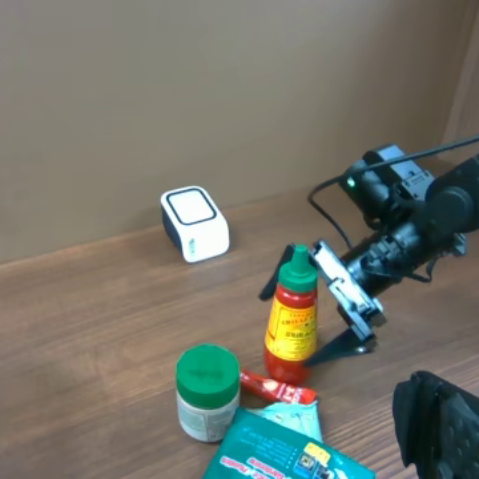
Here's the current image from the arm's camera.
Centering the tool tip on the bottle @ x=292, y=330 calls for a sideways translation of 10.2 cm right.
In the pointing direction, the distance still to close between the jaws and the bottle @ x=292, y=330 is 31.4 cm.
